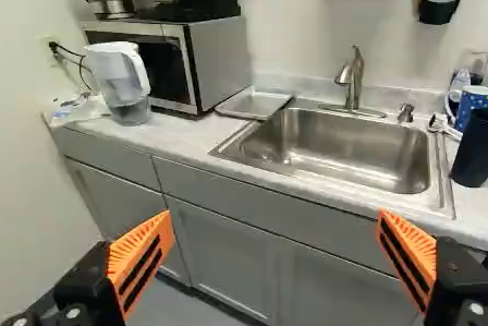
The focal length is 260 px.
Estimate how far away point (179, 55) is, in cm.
80.1
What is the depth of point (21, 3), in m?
0.828
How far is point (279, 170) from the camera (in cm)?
66.8
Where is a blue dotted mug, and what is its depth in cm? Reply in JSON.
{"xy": [474, 96], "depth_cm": 72.8}
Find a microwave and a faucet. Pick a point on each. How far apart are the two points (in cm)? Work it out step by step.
Microwave: at (195, 61), depth ~ 80.5 cm
Faucet: at (406, 108), depth ~ 88.4 cm
Gap across the image ~ 70.9 cm
Depth gap = 88.4 - 80.5 = 7.9 cm
Distance = sqrt(gap across the image**2 + depth gap**2) = sqrt(70.9**2 + 7.9**2) = 71.3 cm
